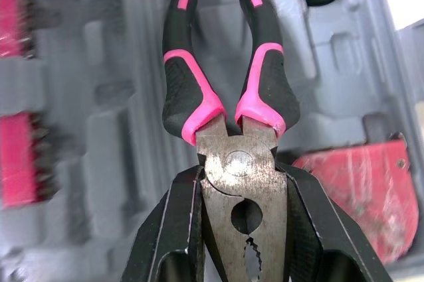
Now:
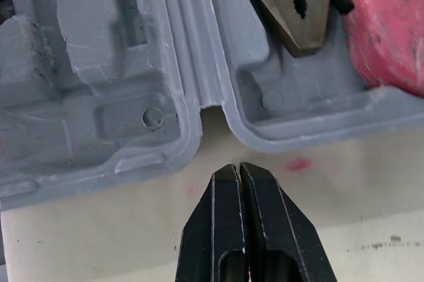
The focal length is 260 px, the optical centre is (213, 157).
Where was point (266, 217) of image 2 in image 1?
on the gripper
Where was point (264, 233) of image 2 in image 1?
on the gripper
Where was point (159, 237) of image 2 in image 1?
out of view
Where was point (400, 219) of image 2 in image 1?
out of view
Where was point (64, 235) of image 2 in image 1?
out of view
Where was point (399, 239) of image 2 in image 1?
out of view
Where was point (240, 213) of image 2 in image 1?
on the gripper
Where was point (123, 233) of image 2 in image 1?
out of view
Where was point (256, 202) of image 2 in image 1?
on the gripper
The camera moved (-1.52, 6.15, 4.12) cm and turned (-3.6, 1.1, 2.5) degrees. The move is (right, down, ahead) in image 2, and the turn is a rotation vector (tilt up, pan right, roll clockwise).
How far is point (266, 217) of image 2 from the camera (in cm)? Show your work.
In image 1: it moves with the camera, so can't triangulate
Depth by eye ≈ 6.6 cm
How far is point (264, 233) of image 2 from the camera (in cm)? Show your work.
In image 1: it moves with the camera, so can't triangulate
Depth by eye ≈ 6.2 cm
